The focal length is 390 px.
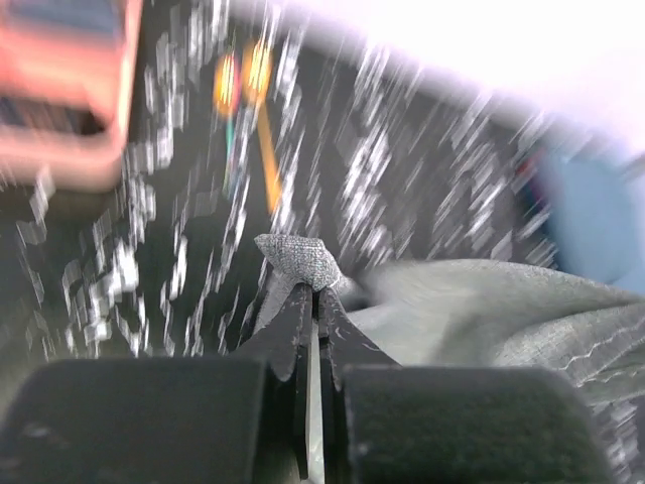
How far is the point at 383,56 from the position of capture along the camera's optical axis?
24.88 inches

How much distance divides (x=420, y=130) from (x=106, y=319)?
512 millimetres

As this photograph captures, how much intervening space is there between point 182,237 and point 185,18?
307 millimetres

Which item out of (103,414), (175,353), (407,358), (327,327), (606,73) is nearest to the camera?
(103,414)

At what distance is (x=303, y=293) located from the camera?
0.132 m

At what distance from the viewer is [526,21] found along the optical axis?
553 millimetres

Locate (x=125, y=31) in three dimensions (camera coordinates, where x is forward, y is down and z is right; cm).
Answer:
(39.5, -21.8, -20.2)

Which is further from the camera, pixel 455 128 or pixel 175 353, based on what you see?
pixel 455 128

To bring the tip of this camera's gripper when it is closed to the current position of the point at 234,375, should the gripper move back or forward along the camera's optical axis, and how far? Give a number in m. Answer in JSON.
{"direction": "back", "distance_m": 0.116}

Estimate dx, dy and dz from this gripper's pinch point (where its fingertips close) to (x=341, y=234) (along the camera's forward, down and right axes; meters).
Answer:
(0.363, -0.034, 0.024)

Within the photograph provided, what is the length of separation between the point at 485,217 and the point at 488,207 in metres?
0.022

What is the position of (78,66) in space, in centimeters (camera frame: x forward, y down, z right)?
(39.7, -18.4, -25.1)

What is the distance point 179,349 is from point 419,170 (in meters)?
0.419

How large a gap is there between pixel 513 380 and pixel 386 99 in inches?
25.17

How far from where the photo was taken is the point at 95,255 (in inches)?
15.46

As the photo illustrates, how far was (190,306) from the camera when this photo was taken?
414 mm

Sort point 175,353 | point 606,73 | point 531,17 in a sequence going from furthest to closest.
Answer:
point 606,73
point 531,17
point 175,353

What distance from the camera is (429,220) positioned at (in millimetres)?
579

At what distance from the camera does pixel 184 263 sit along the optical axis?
0.425 metres

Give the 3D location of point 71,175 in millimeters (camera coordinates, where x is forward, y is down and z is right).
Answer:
(387, -69, -252)

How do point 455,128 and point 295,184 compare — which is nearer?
point 295,184

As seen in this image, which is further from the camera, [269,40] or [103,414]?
[269,40]

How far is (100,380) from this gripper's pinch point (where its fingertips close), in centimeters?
11.7

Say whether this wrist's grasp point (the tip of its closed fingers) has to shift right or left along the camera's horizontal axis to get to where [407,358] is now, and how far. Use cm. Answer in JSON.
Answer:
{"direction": "right", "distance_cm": 9.5}

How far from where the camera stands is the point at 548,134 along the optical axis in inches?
30.26

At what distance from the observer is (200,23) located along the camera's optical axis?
1.718 ft

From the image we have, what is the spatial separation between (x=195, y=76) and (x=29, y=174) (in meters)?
0.224
